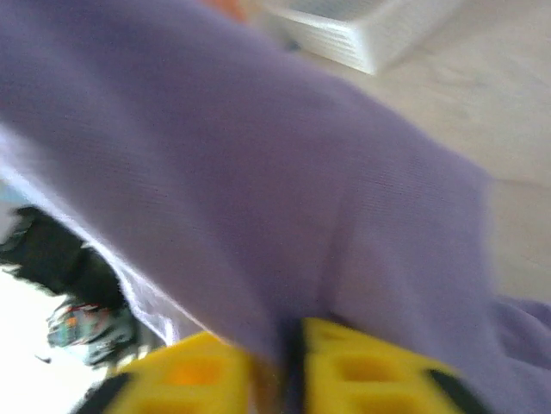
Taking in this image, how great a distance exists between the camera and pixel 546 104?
35.3 cm

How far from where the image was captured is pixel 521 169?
1.063 feet

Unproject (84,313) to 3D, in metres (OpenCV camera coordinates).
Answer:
(-0.244, 0.137, 0.438)

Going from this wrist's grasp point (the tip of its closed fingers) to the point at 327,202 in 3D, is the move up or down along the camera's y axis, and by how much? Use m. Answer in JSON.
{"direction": "up", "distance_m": 0.037}

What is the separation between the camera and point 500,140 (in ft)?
1.153

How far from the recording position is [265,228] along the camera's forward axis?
8.8cm

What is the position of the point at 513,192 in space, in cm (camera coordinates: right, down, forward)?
(22.7, -1.5, 31.5)

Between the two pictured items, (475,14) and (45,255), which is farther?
(475,14)

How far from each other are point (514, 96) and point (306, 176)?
15.91 inches

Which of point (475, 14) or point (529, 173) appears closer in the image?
point (529, 173)

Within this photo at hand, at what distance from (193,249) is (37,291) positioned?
1.921 feet

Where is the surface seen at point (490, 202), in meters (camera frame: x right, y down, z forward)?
(0.208, -0.006, 0.318)

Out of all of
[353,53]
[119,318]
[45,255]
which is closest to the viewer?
[45,255]

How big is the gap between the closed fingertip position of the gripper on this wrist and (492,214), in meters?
0.300

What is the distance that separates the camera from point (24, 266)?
0.342 m

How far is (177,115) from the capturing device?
0.078 meters

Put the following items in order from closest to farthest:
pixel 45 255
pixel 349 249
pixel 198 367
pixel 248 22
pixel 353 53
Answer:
pixel 198 367, pixel 349 249, pixel 45 255, pixel 353 53, pixel 248 22

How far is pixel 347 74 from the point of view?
20.45 inches

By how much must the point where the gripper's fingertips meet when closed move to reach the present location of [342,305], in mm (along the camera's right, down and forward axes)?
(19, -7, 4)

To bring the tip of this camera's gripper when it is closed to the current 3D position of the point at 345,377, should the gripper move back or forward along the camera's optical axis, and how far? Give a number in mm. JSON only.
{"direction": "back", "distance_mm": 22}

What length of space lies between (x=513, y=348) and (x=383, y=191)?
0.674 ft

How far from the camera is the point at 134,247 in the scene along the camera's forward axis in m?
0.071

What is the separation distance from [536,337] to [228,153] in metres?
0.255

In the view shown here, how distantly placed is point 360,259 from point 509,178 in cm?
30.9

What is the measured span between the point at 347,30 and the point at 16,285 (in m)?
0.639

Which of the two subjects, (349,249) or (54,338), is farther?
(54,338)

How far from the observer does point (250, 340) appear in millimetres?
79
